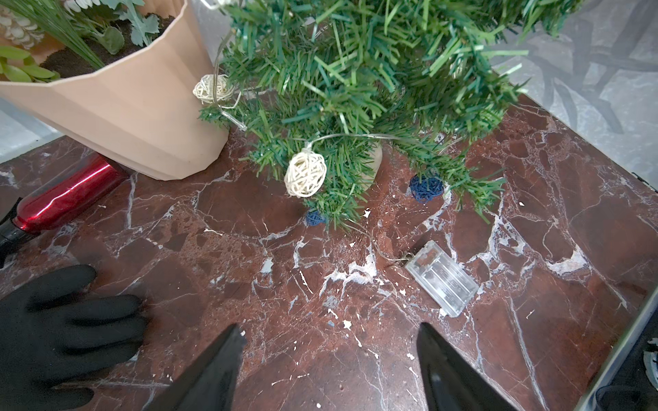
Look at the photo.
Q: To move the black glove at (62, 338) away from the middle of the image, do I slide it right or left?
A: Left
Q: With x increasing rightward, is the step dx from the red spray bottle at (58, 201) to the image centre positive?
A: Yes
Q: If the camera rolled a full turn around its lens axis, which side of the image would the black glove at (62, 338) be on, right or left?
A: Left
